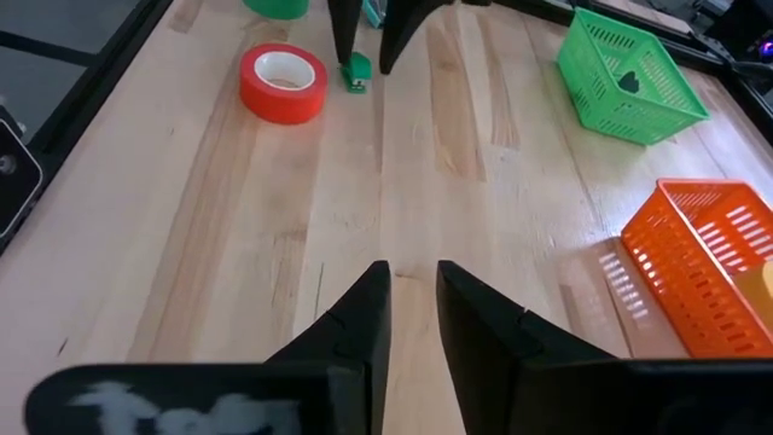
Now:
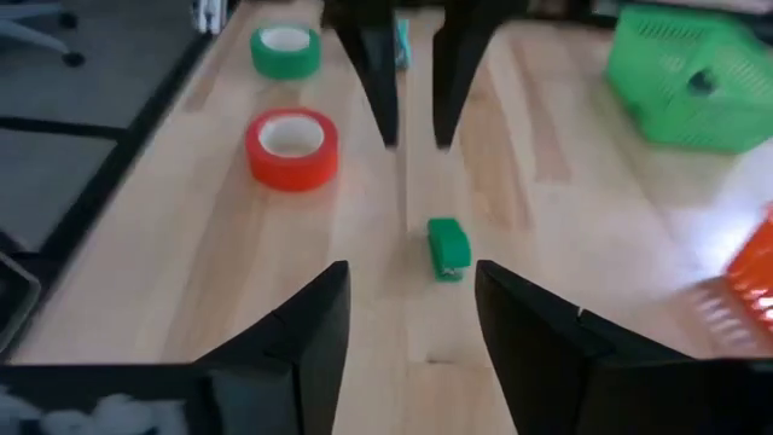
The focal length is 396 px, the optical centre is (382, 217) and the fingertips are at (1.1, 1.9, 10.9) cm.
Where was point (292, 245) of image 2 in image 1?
[282, 171]
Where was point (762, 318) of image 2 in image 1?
[642, 268]
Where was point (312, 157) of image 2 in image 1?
[303, 93]
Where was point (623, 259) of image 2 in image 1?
[552, 216]
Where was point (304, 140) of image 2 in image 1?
[297, 77]
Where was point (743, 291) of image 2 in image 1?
[631, 248]
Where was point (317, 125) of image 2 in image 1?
[308, 65]
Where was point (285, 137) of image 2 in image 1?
[279, 70]
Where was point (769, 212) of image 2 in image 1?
[660, 186]
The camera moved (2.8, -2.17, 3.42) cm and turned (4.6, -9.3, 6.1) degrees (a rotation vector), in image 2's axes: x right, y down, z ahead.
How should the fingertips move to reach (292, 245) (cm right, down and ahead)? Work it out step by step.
In image 1: (282, 171)
Lens distortion: small
Corrected for the turn = (282, 171) rotated by (-4.6, 9.3, -6.1) degrees = (346, 211)
Disparity in x = 346 - 292 = 54 px
Pixels from centre = 346 - 382 = -36 px
Depth = (focal length * move right - pixels from centre * move ahead) / disparity = (396 * 2.8 - (-36) * 3.42) / 54 = (1108.8 - (-123.12)) / 54 = 1231.92 / 54 = 22.8 cm
Right of the camera = (x - centre x) * depth / focal length = (292 - 382) * 22.8 / 396 = -5.2 cm
Down from the camera = (y - centre y) * depth / focal length = (245 - 217) * 22.8 / 396 = 1.6 cm
From the fingertips = (right, down, depth) - fingertips = (-5.2, 1.6, 22.8) - (1.1, 1.9, 10.9) = (-6.3, -0.3, 11.9) cm
Would the fingertips close on that exact spot? no
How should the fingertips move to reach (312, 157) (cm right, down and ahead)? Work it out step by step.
In image 1: (303, 93)
Lens distortion: small
Corrected for the turn = (303, 93) rotated by (-4.6, 9.3, -6.1) degrees = (359, 135)
Disparity in x = 359 - 312 = 47 px
Pixels from centre = 359 - 382 = -23 px
Depth = (focal length * move right - pixels from centre * move ahead) / disparity = (396 * 2.8 - (-23) * 3.42) / 47 = (1108.8 - (-78.66)) / 47 = 1187.46 / 47 = 25.3 cm
Right of the camera = (x - centre x) * depth / focal length = (312 - 382) * 25.3 / 396 = -4.5 cm
Down from the camera = (y - centre y) * depth / focal length = (157 - 217) * 25.3 / 396 = -3.8 cm
From the fingertips = (right, down, depth) - fingertips = (-4.5, -3.8, 25.3) - (1.1, 1.9, 10.9) = (-5.6, -5.7, 14.4) cm
Would the fingertips close on that exact spot? no
